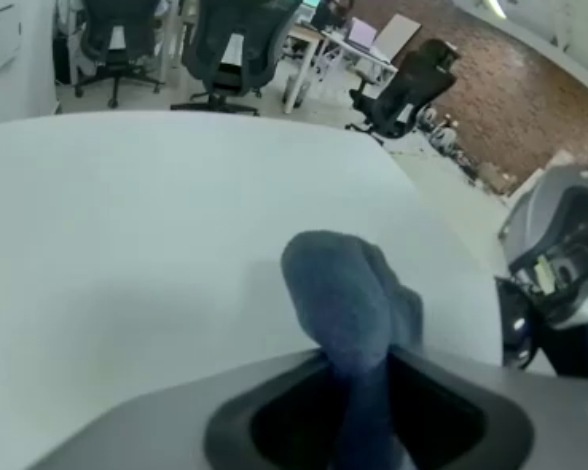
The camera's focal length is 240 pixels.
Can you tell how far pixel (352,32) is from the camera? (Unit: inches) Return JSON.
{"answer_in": 72}
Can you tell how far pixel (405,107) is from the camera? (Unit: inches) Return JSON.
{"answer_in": 60}
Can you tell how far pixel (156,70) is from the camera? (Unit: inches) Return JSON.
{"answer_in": 67}
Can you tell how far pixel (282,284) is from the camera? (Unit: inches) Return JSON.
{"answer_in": 8}
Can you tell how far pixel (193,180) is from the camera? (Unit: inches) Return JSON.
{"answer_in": 9}
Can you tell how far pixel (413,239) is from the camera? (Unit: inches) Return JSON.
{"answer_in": 11}
